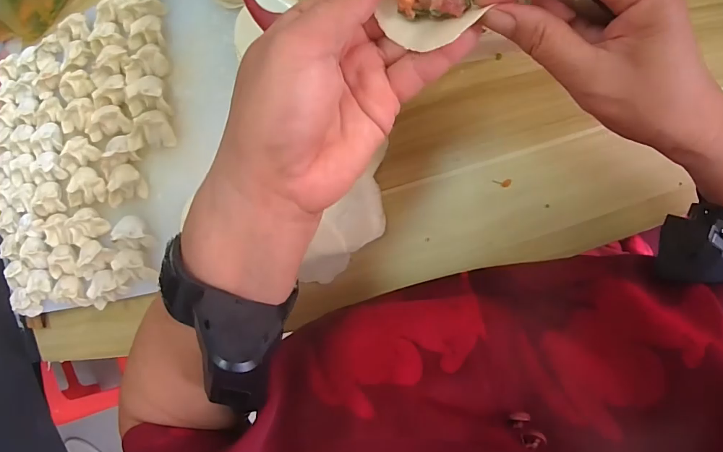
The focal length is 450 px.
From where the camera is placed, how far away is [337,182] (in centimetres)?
20.3

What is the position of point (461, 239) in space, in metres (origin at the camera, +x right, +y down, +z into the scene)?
(0.076, 0.011, 0.334)

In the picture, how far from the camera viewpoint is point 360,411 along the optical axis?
0.689 feet

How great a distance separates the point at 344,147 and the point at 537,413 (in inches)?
6.20

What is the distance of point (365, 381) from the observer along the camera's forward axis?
22.5cm

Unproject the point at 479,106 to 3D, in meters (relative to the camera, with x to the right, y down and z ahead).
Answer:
(0.089, -0.090, 0.323)

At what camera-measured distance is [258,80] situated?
0.168m

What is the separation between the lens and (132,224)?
0.352 metres

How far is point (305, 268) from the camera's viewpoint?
356mm

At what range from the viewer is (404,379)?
0.222m

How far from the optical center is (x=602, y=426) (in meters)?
0.173

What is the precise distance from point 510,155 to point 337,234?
14.3 centimetres

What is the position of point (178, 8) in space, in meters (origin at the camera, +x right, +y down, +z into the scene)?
(-0.185, -0.195, 0.364)

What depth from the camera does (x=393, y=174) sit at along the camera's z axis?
34.0 cm

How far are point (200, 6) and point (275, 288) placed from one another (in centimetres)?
28.9

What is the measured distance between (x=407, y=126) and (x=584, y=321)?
0.195 m
